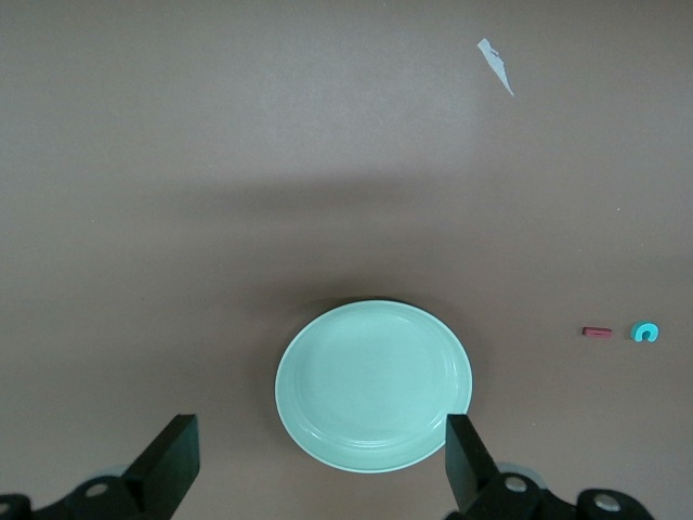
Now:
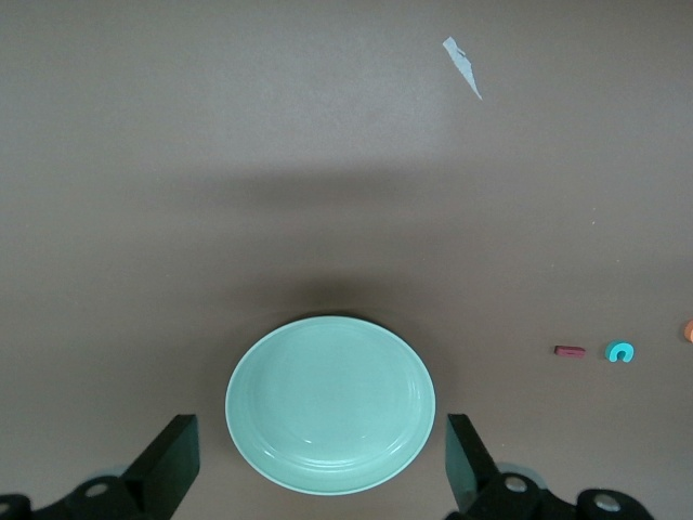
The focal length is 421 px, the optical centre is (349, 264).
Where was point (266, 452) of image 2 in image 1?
[312, 432]
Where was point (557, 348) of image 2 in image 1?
[585, 329]
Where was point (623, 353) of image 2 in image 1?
[648, 333]
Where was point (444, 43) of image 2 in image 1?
[479, 44]
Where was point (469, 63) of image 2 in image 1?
[502, 62]
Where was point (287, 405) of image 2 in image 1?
[331, 388]
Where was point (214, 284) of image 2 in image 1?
[264, 273]
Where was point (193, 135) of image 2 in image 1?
[246, 134]
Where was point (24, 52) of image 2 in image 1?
[95, 61]
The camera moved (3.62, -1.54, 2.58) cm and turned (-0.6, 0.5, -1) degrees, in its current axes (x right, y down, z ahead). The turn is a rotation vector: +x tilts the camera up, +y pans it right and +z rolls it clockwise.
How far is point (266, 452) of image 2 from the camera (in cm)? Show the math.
In image 1: (312, 432)
Lens distortion: small
Corrected for the turn = (312, 432) rotated by (0.6, -0.5, 1) degrees = (306, 426)
Parallax in x = 306 - 266 = 40 px
Pixels from centre = 306 - 349 = -43 px
Depth = (focal length * move right - pixels from centre * move ahead) / parallax = (421 * 3.62 - (-43) * 2.58) / 40 = (1524.02 - (-110.94)) / 40 = 1634.96 / 40 = 40.9 cm
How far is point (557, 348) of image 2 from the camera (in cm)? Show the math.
In image 1: (585, 329)
Lens distortion: small
Corrected for the turn = (585, 329) rotated by (0.6, -0.5, 1) degrees = (579, 328)
Parallax in x = 579 - 557 = 22 px
Pixels from centre = 579 - 349 = 230 px
Depth = (focal length * move right - pixels from centre * move ahead) / parallax = (421 * 3.62 - 230 * 2.58) / 22 = (1524.02 - 593.4) / 22 = 930.62 / 22 = 42.3 cm
